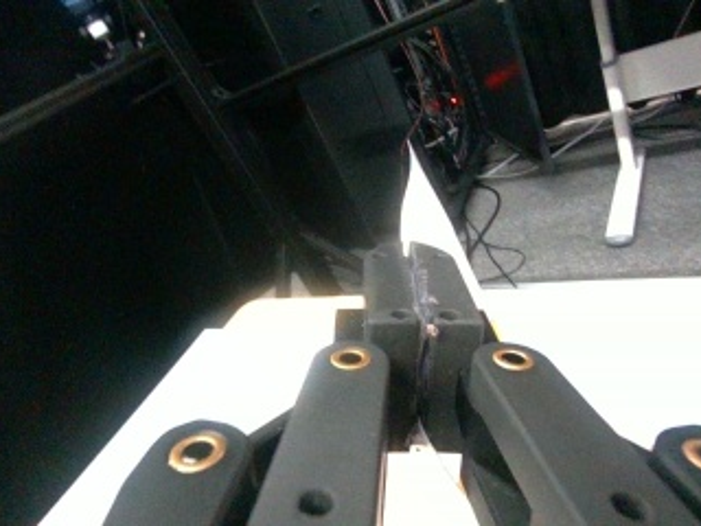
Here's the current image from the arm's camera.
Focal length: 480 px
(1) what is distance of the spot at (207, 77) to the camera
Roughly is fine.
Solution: approx. 1.4 meters
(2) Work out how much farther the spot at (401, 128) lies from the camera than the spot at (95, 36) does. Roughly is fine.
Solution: approx. 0.4 meters
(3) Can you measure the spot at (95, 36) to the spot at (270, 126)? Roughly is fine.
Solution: approx. 0.5 meters
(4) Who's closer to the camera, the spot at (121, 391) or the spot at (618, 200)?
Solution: the spot at (121, 391)
